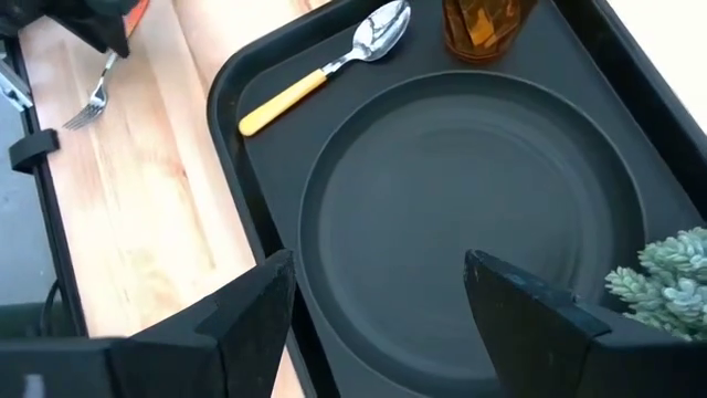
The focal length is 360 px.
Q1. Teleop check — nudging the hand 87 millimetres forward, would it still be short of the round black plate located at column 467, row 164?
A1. yes

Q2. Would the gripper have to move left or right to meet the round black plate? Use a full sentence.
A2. In the photo, the round black plate is found to the right of the gripper.

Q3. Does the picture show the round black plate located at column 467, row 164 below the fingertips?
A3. No.

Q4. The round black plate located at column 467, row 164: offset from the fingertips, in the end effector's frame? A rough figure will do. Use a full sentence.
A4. The hand-frame displacement from the fingertips to the round black plate located at column 467, row 164 is 87 millimetres right, 20 millimetres down and 198 millimetres forward.

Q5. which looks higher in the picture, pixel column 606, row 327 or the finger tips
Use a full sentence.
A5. The finger tips are higher in the picture.

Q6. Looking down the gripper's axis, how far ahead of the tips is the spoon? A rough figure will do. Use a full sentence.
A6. Along the gripper's pointing direction, the spoon lies ahead of the fingertips by 271 millimetres.

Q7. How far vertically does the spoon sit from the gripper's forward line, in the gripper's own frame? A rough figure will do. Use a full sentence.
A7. In the tool frame, the up-or-down offset from the tool line to the spoon is 90 millimetres up.

